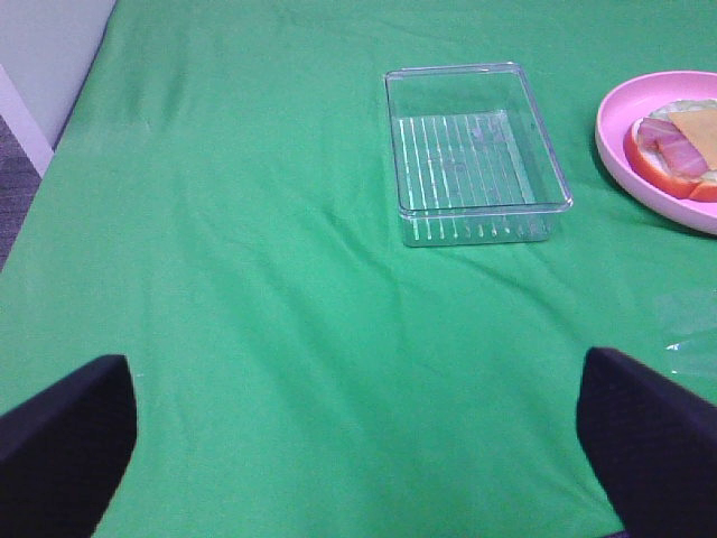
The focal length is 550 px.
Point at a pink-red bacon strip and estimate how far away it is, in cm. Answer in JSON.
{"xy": [658, 135], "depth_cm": 49.6}
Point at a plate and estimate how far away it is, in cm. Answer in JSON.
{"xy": [643, 94], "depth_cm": 55.1}
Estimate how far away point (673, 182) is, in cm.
46.9
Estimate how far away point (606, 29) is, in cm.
66.1
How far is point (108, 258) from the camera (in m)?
0.46
